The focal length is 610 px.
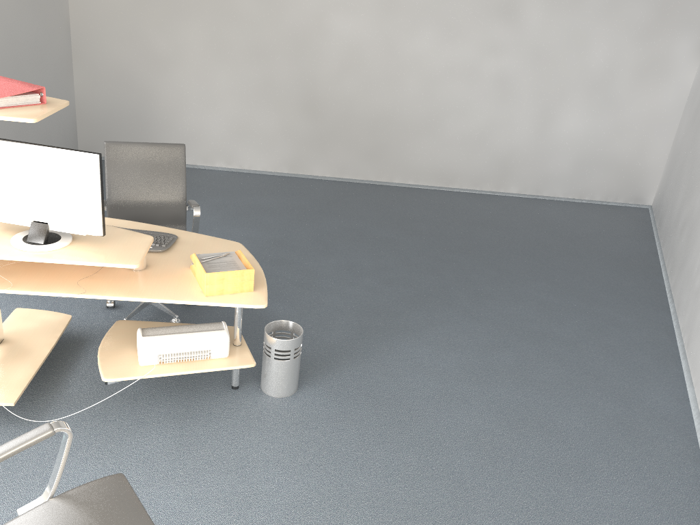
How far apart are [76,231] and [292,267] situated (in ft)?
7.61

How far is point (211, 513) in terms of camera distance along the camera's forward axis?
2541 millimetres

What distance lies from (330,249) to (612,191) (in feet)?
13.9

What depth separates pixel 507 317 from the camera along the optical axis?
449 cm

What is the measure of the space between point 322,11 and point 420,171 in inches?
83.4

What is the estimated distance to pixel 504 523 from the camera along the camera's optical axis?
105 inches

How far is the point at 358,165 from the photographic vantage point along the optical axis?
720 centimetres

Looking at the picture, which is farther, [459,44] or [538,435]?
[459,44]

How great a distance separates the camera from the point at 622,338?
174 inches

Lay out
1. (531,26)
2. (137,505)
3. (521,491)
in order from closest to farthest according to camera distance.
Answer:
(137,505), (521,491), (531,26)

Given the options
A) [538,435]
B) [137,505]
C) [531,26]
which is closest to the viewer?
[137,505]

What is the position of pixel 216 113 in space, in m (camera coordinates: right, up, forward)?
(-1.50, 1.68, 6.81)

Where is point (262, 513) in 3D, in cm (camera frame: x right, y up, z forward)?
(-37, -106, 258)

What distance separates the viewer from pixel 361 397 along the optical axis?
11.1 ft

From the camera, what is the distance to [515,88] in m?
6.98

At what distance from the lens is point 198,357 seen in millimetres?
3027

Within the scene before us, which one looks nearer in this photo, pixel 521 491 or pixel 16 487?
pixel 16 487

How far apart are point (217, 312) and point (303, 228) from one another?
178cm

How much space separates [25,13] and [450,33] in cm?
417

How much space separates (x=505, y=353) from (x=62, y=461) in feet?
9.48

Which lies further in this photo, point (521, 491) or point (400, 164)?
point (400, 164)

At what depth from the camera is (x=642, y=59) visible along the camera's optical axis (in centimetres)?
696

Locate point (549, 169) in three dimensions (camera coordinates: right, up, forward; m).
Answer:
(2.44, 1.13, 7.43)
